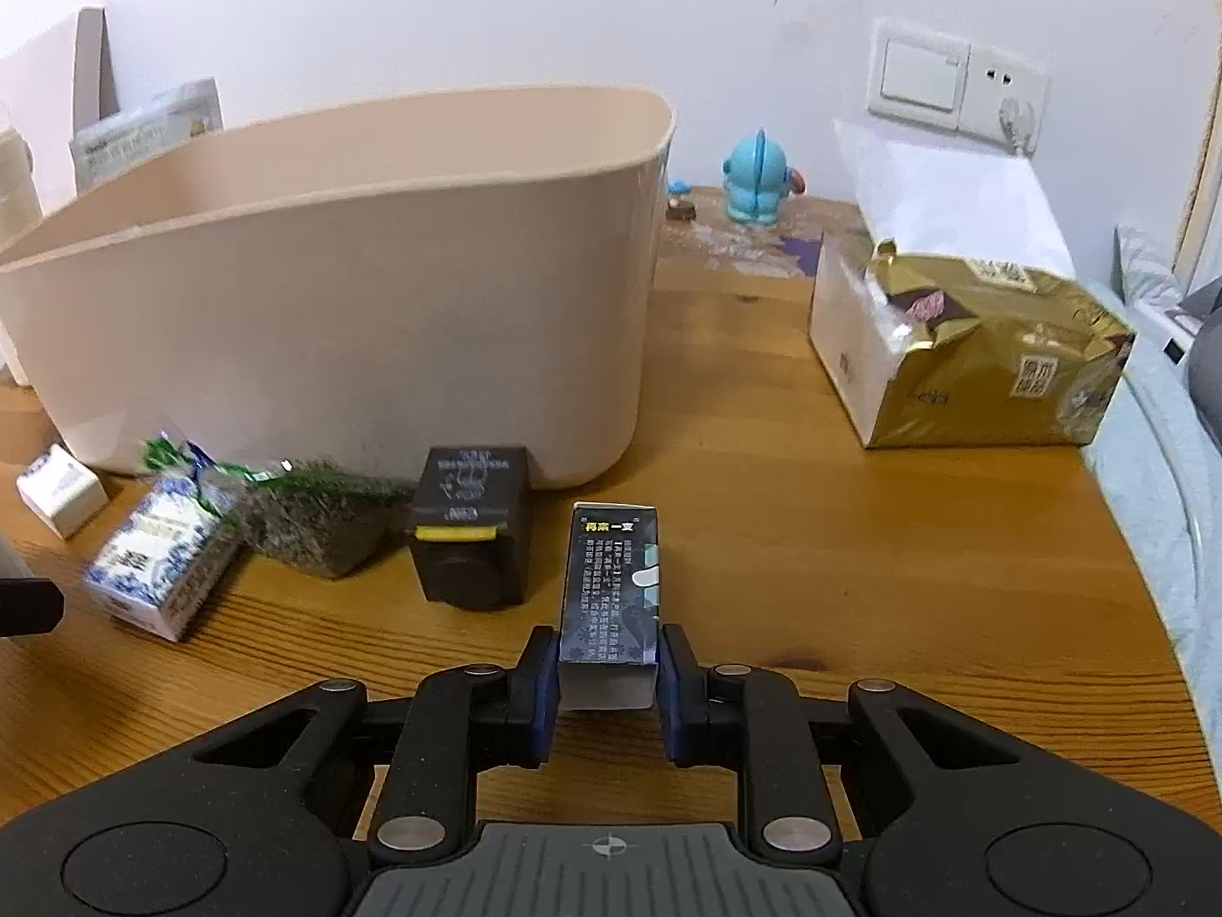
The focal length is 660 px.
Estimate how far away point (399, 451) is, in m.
0.212
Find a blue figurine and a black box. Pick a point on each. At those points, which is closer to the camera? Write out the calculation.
Blue figurine: pixel (757, 171), depth ≈ 42.6 cm
Black box: pixel (471, 514), depth ≈ 18.6 cm
Depths: 18.6 < 42.6
Closer to the camera: black box
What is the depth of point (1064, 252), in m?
0.252
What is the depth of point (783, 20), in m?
0.424
